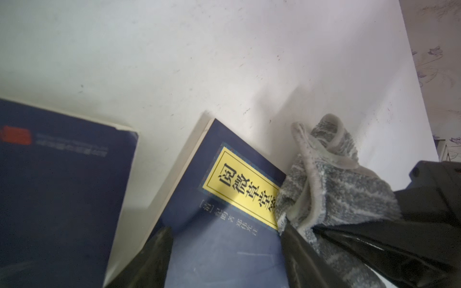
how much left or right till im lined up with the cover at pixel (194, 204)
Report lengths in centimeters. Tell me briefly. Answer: Approximately 2.4 cm to the left.
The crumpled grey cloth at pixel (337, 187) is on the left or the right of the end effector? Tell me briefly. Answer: Right, that's it.
